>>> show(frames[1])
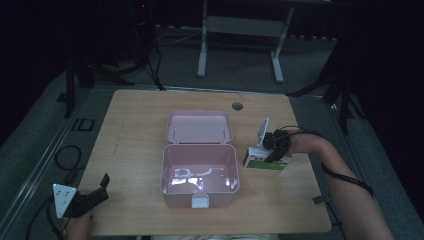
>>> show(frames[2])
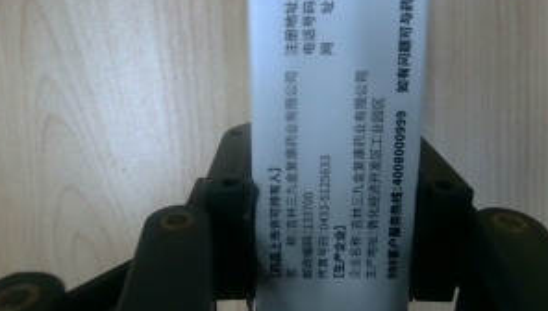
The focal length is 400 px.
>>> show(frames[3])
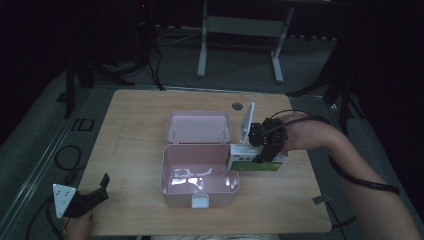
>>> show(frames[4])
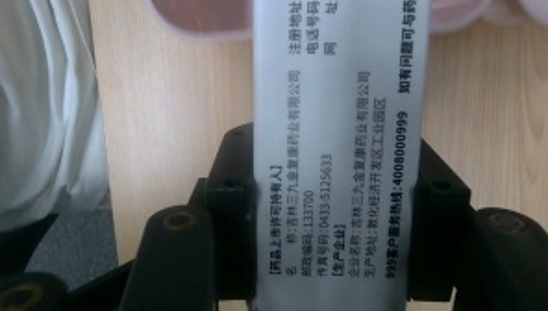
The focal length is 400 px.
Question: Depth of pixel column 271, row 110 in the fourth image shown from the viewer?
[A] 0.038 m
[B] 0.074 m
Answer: [B] 0.074 m

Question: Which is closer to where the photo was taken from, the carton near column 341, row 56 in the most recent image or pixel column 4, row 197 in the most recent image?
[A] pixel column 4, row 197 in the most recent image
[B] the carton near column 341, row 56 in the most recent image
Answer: [B] the carton near column 341, row 56 in the most recent image

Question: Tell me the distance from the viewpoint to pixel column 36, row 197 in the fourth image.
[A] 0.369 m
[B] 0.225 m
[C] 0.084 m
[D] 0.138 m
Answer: [A] 0.369 m

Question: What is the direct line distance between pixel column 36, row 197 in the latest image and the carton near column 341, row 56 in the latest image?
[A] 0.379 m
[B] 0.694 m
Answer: [A] 0.379 m

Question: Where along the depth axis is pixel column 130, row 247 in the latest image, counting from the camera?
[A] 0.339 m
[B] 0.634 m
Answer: [A] 0.339 m

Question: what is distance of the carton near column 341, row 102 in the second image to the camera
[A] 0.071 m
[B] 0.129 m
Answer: [A] 0.071 m

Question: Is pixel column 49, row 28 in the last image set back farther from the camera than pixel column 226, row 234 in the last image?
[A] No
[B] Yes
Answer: [B] Yes

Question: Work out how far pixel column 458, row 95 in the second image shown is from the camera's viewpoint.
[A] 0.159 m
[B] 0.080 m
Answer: [A] 0.159 m

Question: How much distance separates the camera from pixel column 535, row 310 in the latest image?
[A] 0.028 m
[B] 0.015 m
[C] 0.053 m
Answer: [C] 0.053 m

